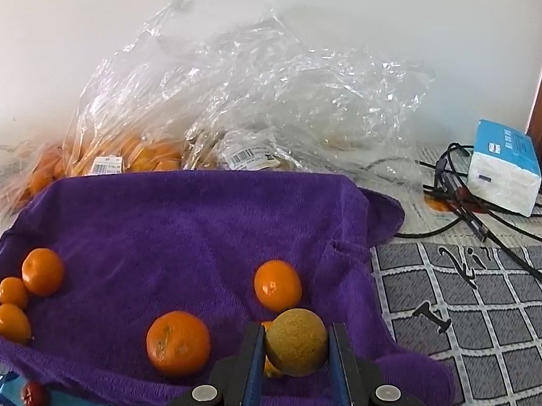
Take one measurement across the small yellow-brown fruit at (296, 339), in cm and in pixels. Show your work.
True span ≈ 2.4 cm
Edge pixels: (296, 308), (296, 376)
Span in the image = 376 − 308 = 68 px
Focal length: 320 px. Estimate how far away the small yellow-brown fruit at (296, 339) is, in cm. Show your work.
Depth = focal length × true span / span in the image = 320 × 2.4 / 68 = 11.3 cm
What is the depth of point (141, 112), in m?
0.336
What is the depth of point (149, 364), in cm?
18.9
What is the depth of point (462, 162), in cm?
39.1
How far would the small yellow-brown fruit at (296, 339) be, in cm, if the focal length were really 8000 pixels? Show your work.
Depth = focal length × true span / span in the image = 8000 × 2.4 / 68 = 282.4 cm
